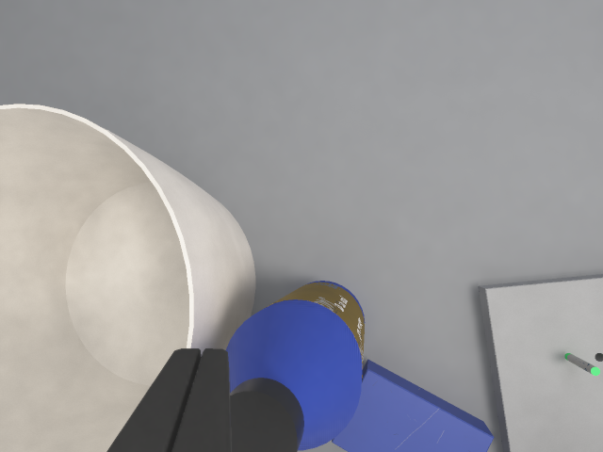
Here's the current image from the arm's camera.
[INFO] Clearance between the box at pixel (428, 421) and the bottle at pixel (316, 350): 12 millimetres
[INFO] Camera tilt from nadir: 11 degrees
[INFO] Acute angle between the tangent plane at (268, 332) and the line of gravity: 28 degrees
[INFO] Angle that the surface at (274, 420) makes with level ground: 0 degrees
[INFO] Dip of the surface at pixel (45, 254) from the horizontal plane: 82 degrees
